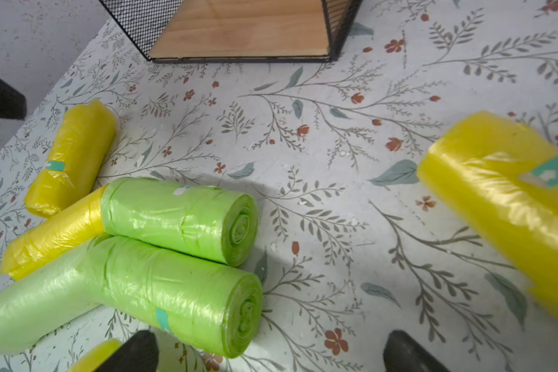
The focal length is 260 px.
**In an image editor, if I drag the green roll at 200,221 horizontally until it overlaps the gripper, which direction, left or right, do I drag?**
right

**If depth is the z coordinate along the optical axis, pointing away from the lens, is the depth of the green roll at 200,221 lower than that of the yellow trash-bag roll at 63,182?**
yes

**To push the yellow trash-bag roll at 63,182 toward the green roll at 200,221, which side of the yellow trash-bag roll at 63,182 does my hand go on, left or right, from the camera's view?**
left

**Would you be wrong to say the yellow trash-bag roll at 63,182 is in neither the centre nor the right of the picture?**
no

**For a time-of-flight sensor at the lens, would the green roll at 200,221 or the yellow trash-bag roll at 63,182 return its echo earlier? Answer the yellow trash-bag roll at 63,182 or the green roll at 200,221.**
the green roll

